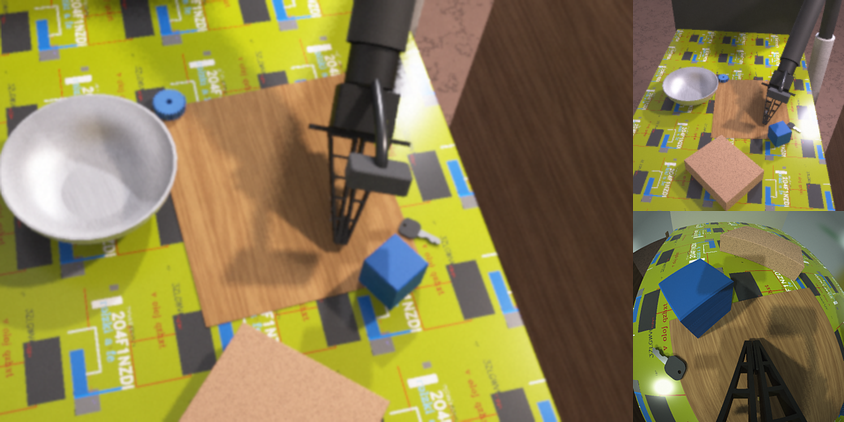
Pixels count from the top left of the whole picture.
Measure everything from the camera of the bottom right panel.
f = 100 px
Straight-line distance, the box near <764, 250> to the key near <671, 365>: 21 cm.
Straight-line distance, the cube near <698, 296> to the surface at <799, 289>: 17 cm.
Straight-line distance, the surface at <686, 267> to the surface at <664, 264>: 15 cm.
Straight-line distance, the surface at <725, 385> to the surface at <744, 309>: 9 cm.
